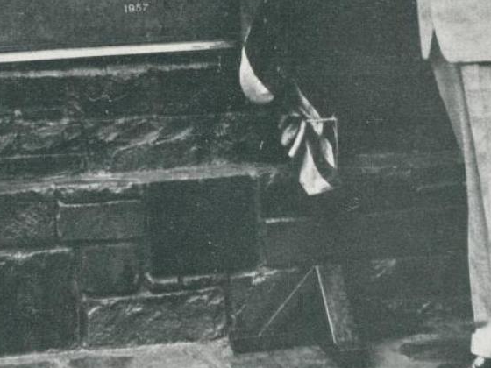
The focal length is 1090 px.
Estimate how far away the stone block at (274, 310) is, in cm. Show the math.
Endpoints: (227, 334), (320, 291)
Physical size ≈ 37.0 cm
Size in the image = √((320 - 227)² + (334 - 291)²) = 102 px
Distance = focal length · physical size / size in the image = 1090 · 37.0 / 102 = 395.4 cm
